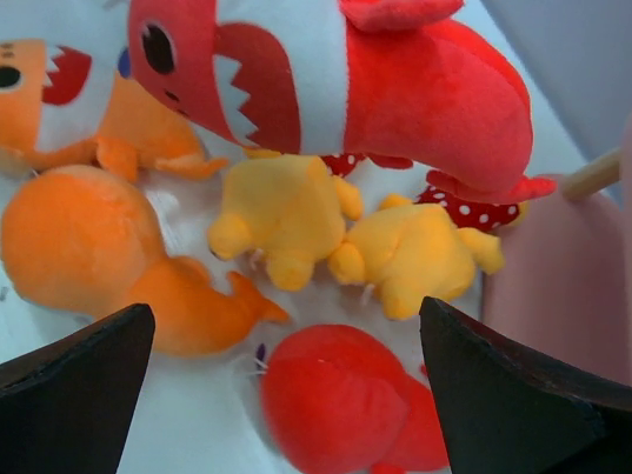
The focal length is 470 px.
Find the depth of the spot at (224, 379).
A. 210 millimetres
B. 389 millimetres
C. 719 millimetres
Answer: B
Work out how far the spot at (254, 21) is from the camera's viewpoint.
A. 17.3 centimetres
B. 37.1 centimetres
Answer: A
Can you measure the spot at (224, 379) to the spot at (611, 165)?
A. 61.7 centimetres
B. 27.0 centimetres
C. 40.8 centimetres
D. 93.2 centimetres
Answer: C
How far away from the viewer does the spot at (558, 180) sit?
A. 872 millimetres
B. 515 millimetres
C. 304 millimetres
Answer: B
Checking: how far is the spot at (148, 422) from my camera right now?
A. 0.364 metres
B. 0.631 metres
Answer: A
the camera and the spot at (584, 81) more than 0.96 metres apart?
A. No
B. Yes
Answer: A
